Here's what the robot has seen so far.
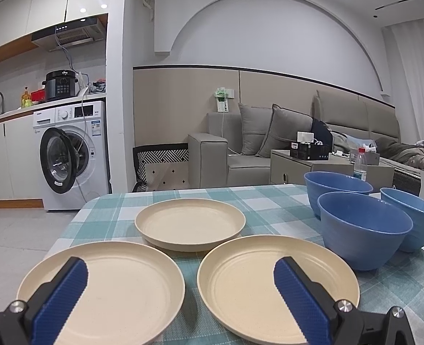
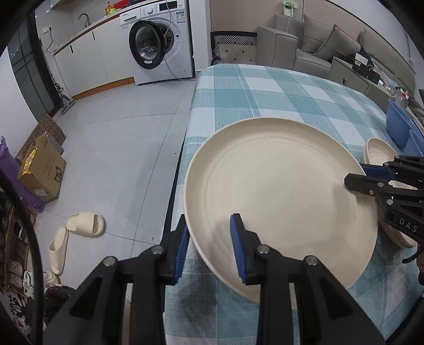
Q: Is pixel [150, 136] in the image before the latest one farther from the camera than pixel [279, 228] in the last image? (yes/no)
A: yes
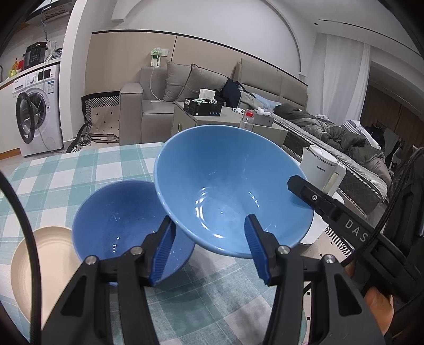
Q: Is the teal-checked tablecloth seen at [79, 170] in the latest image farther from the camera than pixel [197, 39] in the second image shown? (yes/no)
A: no
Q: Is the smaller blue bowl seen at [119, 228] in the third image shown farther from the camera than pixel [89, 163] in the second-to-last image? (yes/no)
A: no
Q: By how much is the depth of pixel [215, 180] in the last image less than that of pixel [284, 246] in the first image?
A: 9 centimeters
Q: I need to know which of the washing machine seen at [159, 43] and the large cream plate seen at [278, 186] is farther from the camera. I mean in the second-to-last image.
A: the washing machine
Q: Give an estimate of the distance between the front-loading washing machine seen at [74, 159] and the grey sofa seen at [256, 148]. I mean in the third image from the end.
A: 145 centimeters
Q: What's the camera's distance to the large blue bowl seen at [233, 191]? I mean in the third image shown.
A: 22 centimeters
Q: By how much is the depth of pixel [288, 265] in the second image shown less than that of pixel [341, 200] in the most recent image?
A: 64 centimeters
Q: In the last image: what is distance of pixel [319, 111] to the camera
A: 259 centimeters
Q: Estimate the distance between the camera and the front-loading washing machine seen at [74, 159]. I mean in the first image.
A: 122 centimeters
